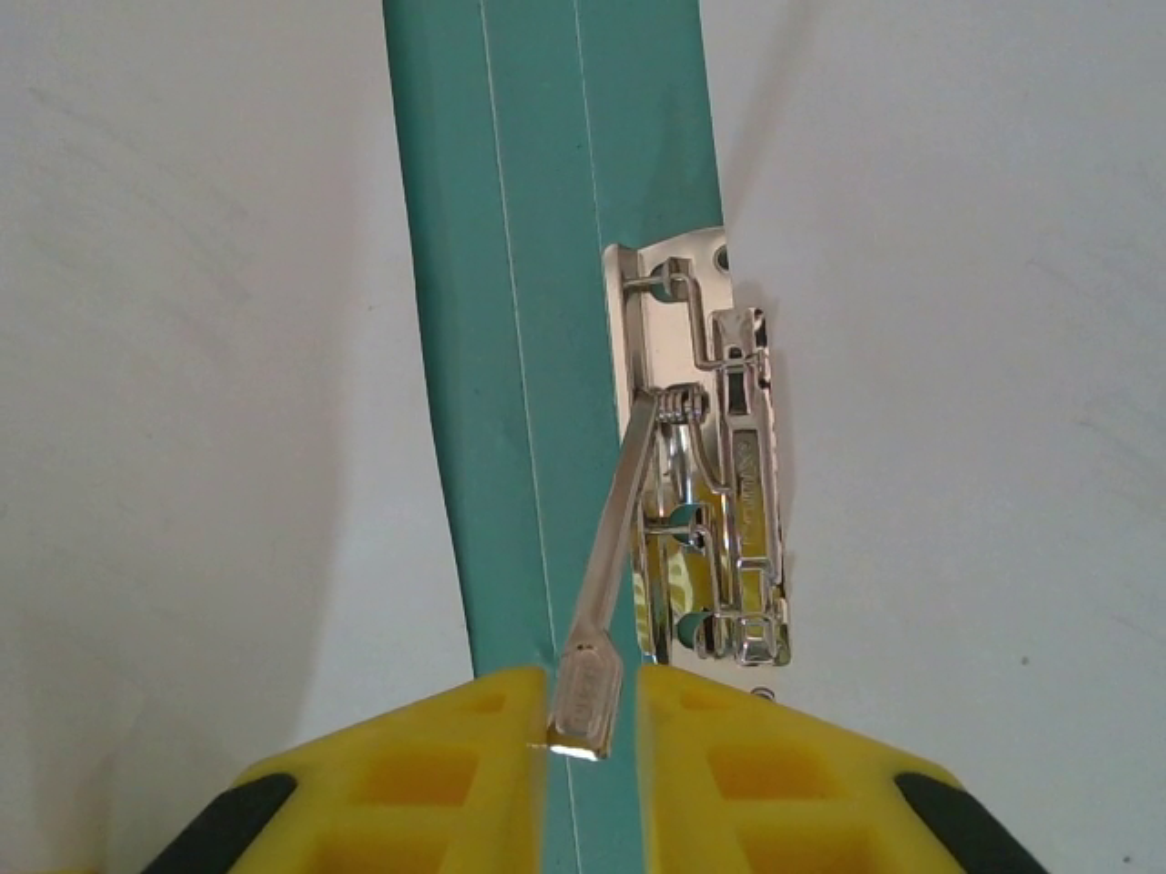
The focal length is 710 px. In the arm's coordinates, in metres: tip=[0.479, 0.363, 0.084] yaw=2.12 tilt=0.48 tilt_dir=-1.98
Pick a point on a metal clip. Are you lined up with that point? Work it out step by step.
Metal clip: at (729, 474)
Where the gripper would land: (600, 688)
Offset right in the picture ≈ 0.012 m
Offset up in the picture ≈ 0.024 m
Picture right, in the arm's axes = (cos(yaw), sin(yaw)) = (cos(2.12), sin(2.12)) = (-0.522, 0.853)
Picture up, in the arm's axes = (-sin(yaw), cos(yaw)) = (-0.853, -0.522)
Move = offset right × picture right + offset up × picture up = 0.012 × (-0.522, 0.853) + 0.024 × (-0.853, -0.522) = (-0.027, -0.002) m
New position = tip + move = (0.479, 0.363) + (-0.027, -0.002) = (0.452, 0.361) m
Length of the move = √((-0.027)² + (-0.002)²) = 0.027 m
Lined up (within 0.02 m)? 0.027 ≥ 0.02, so no
